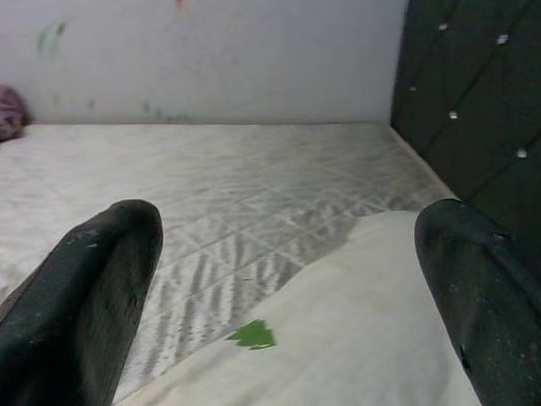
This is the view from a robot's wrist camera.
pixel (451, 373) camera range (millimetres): 349
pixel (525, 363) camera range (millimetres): 64
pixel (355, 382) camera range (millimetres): 345
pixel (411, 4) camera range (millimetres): 1188
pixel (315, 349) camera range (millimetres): 379
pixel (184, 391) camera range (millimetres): 361
